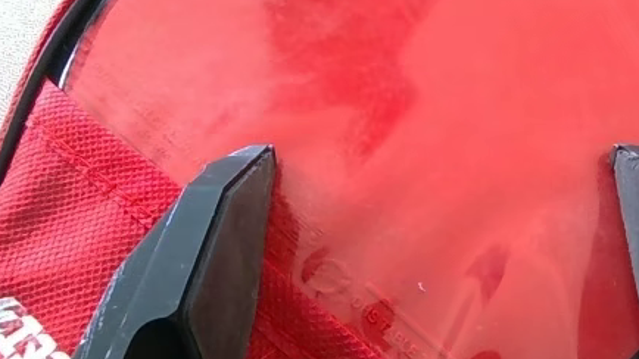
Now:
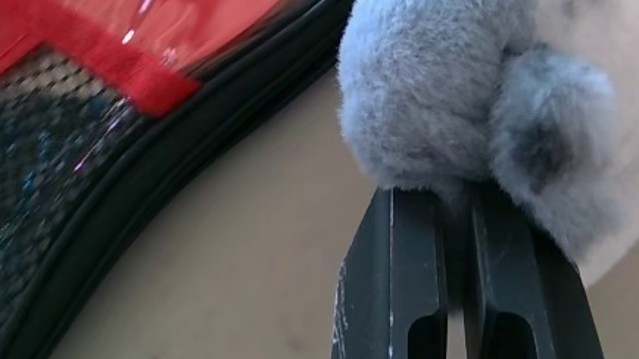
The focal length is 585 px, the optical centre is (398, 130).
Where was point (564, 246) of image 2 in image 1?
out of view
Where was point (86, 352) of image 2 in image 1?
out of view
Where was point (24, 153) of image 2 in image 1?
out of view
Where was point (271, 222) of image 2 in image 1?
out of view
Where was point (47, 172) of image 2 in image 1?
out of view
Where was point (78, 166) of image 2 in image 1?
out of view
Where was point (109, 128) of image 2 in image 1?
out of view
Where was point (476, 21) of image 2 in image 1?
out of view
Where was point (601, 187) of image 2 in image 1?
out of view
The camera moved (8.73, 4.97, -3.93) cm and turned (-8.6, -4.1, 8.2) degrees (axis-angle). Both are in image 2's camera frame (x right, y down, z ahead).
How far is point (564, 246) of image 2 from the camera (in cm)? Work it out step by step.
Same point in image 1: out of view, so can't triangulate
Depth ~ 9.2 cm
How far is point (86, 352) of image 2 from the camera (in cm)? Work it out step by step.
Same point in image 1: out of view, so can't triangulate
Depth ~ 15.1 cm
